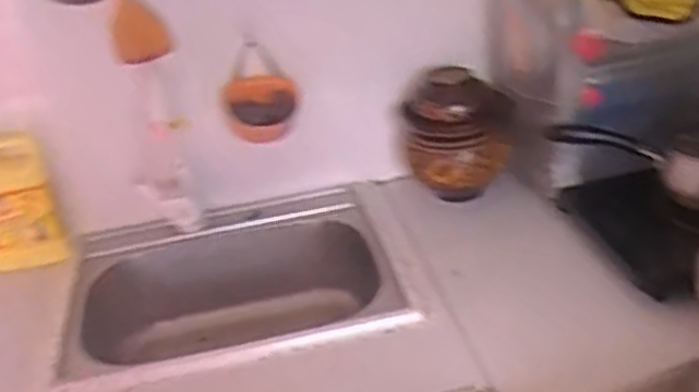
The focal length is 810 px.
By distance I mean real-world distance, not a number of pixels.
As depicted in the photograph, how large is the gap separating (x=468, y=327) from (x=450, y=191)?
349 millimetres

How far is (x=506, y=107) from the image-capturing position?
1.32m

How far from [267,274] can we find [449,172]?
37.7 cm

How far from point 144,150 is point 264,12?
12.65 inches

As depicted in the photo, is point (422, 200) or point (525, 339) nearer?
point (525, 339)

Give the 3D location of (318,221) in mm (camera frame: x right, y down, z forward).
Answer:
(-54, 45, 1421)

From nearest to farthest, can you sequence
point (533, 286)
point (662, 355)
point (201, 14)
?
point (662, 355), point (533, 286), point (201, 14)

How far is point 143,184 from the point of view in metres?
1.28

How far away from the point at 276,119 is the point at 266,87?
56 mm

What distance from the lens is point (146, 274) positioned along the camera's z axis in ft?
4.54

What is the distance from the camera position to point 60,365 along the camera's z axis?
3.639 ft

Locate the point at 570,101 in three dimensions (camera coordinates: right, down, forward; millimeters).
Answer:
(332, -141, 1210)

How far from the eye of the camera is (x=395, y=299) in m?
1.17

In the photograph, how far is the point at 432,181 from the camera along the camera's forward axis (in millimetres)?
1389

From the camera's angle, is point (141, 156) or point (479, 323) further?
point (141, 156)

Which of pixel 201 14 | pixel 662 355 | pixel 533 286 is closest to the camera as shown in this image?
pixel 662 355

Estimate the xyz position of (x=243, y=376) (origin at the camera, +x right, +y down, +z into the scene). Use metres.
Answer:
(-0.144, 0.246, 1.103)

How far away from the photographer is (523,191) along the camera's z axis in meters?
1.36

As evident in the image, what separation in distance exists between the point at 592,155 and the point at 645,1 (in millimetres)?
240

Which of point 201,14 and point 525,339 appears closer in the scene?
point 525,339

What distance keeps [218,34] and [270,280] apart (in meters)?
0.45

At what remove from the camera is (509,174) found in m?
1.36

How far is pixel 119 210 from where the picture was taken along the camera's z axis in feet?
4.30
